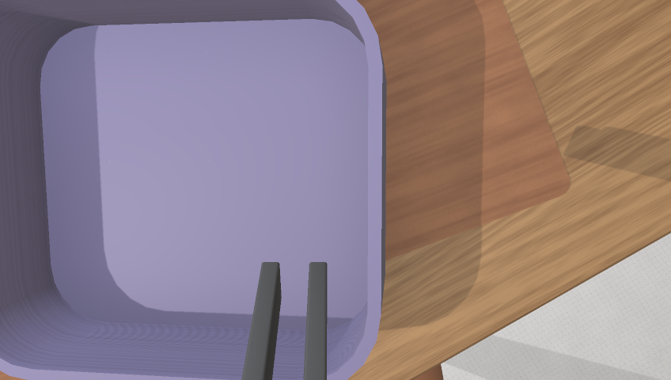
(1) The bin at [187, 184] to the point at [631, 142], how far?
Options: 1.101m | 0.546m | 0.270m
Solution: 0.270m
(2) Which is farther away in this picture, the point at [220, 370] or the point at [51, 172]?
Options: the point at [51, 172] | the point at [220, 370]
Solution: the point at [51, 172]
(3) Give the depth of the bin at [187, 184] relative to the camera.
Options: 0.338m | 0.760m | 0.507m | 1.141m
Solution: 0.338m
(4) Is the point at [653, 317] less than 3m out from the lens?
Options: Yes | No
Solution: Yes
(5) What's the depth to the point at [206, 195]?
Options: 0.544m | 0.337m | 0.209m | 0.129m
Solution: 0.337m
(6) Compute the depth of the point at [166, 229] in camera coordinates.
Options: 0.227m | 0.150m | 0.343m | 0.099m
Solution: 0.343m
